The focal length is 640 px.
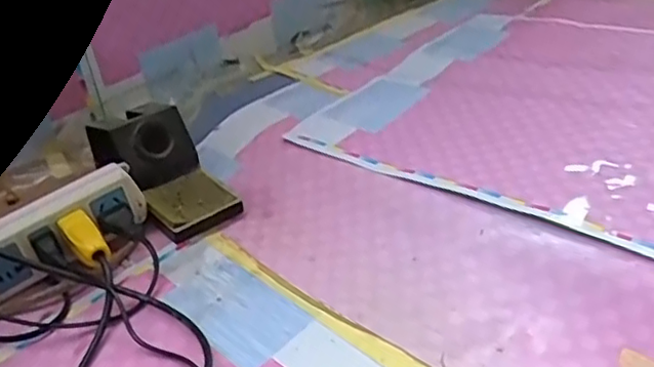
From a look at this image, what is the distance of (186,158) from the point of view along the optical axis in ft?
1.953

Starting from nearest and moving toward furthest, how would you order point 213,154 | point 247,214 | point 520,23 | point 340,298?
point 340,298 → point 247,214 → point 213,154 → point 520,23

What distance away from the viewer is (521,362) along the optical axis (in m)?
0.409

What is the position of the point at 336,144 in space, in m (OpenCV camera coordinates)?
(0.009, -0.038, 0.615)

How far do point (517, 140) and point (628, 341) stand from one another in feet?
0.734

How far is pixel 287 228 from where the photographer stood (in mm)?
551

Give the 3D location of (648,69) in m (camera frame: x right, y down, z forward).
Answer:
(0.336, -0.119, 0.672)

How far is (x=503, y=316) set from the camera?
0.441m

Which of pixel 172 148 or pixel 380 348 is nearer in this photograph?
pixel 380 348

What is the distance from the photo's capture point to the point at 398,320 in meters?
0.450

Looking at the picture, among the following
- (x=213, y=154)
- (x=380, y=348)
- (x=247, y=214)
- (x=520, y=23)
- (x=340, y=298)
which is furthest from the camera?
(x=520, y=23)

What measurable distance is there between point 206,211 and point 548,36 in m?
0.493

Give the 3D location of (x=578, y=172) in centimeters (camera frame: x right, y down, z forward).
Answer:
(20.6, -0.9, 52.7)

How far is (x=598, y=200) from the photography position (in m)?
0.487

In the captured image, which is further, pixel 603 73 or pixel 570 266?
pixel 603 73

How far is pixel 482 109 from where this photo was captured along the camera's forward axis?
0.640 meters

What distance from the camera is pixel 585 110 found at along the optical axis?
0.608m

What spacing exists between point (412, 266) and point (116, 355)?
22.3 cm

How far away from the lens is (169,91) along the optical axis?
73.3 centimetres

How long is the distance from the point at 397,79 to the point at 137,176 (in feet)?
1.000

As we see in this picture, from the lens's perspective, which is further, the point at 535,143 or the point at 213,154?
the point at 213,154

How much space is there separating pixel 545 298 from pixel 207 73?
0.486m

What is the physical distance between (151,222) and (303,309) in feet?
0.584
